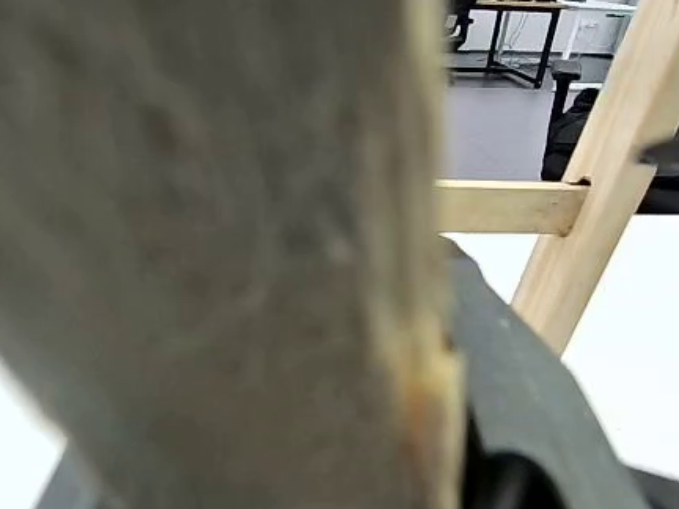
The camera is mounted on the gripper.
Depth-wise, the surface at (629, 168) or the surface at (310, 137): which comes first? the surface at (310, 137)
Looking at this photo, what's the depth of the surface at (638, 112)? Round it. 8 inches
What's the range from the camera to the surface at (79, 368)? Round it. 2 inches
I need to know which is nearer the camera, the surface at (343, 179) or the surface at (583, 183). the surface at (343, 179)
Now find how far the surface at (310, 137) is from the surface at (583, 183). Round it. 9 inches
How far are the surface at (638, 112) and the surface at (629, 168) from each other? Round it. 1 inch
